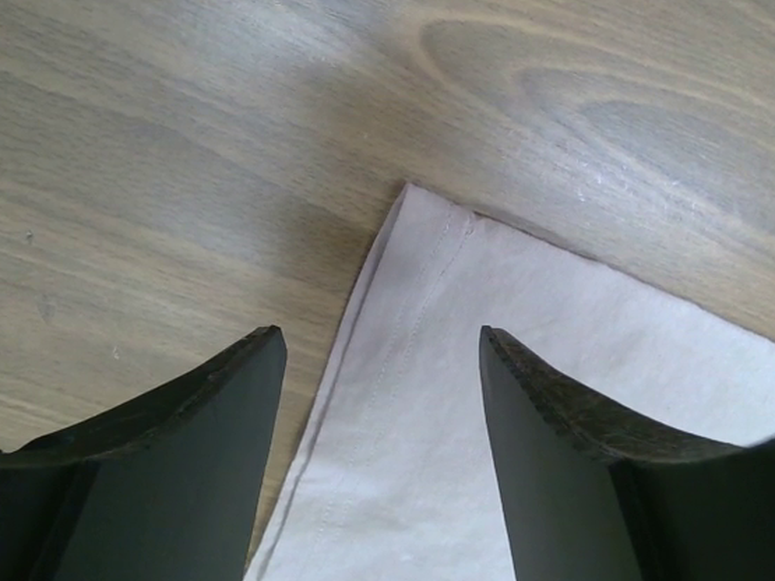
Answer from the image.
- How far does the camera sit from the cloth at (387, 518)?
- 0.221 m
